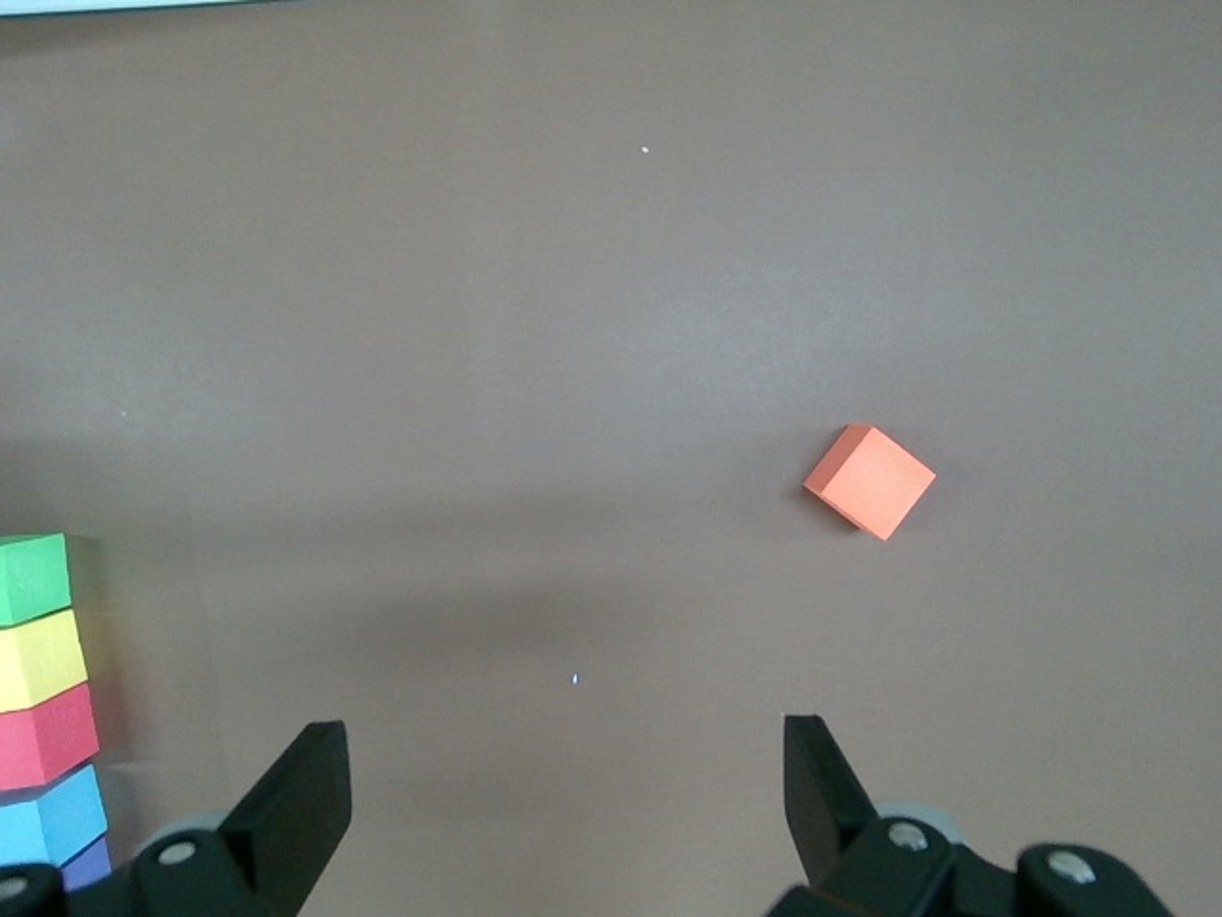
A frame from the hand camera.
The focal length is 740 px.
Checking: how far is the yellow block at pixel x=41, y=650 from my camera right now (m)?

0.577 m or so.

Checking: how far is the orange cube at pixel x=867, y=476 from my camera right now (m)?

0.532 m or so.

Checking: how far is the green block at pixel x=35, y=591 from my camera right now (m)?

0.579 m or so.

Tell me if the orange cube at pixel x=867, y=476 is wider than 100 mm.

No.

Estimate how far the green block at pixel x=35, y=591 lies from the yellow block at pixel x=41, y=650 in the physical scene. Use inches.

1.8 in

